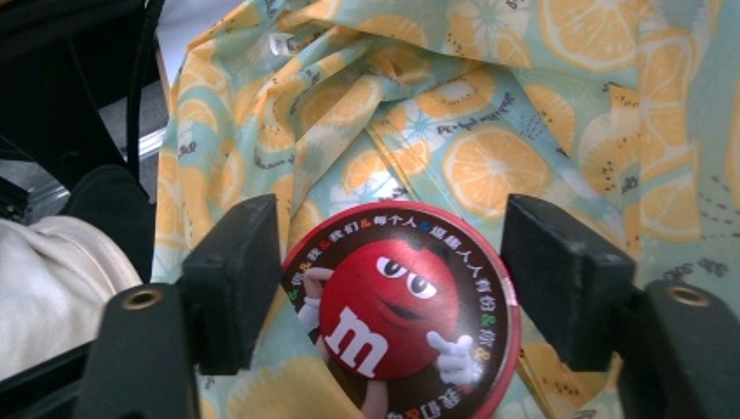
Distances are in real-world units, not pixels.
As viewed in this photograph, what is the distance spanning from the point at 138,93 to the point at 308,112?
0.245m

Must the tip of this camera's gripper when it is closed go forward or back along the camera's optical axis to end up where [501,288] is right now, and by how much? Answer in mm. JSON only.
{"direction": "back", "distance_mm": 28}

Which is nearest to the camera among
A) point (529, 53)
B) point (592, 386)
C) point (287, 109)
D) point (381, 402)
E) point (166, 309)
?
point (166, 309)

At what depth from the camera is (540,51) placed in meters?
0.166

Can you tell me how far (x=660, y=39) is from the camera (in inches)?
4.86

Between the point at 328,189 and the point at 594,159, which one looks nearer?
the point at 594,159

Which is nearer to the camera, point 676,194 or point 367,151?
point 676,194

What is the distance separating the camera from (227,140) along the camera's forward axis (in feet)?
0.525

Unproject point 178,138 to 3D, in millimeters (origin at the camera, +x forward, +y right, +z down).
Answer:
(151, -76, -28)

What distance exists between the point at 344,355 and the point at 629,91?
15.1cm

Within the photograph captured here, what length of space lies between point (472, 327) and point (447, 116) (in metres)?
0.150

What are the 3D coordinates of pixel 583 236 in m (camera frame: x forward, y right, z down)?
(0.074, 0.042, 0.005)

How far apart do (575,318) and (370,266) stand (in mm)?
47

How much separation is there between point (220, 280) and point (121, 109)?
1453 mm

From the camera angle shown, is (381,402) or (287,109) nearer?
(381,402)

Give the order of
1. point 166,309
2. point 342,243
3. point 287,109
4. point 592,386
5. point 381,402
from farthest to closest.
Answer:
point 287,109
point 592,386
point 342,243
point 381,402
point 166,309

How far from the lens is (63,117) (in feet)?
1.114

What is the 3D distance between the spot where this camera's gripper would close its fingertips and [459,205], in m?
0.082

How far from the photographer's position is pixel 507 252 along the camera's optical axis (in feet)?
0.316

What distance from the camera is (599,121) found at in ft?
0.560

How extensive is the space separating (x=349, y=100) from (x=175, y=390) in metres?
0.175

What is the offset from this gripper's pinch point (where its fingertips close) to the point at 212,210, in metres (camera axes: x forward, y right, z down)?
(0.027, -0.066, -0.006)

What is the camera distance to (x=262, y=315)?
0.252 feet

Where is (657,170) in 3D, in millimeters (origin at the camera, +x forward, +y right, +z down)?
(120, 92, -12)

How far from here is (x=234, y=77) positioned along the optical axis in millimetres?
201

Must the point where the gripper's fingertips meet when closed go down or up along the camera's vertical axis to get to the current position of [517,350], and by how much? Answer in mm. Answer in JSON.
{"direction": "down", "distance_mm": 25}

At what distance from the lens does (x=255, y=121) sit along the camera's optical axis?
0.572 ft
